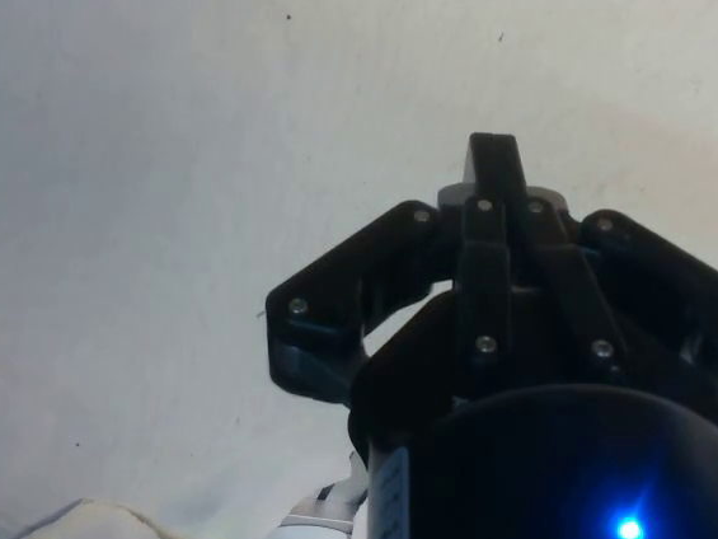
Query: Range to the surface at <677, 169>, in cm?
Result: Close to 49.6 cm.
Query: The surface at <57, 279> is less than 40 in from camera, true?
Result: yes
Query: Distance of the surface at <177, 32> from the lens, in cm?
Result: Maybe 41.7 cm.
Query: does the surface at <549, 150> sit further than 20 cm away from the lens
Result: yes
